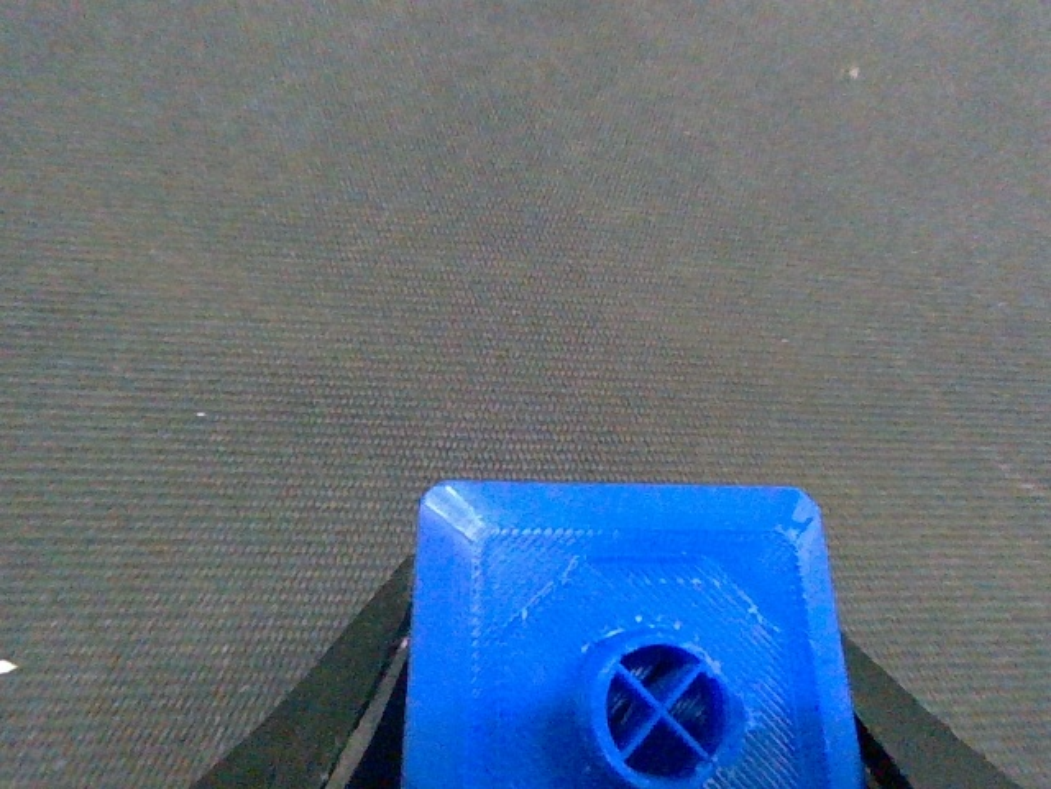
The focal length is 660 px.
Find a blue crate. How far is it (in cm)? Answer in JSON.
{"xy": [633, 636], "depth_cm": 6.5}
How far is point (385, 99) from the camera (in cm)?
20.0
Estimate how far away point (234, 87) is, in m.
0.194
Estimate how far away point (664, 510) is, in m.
0.072
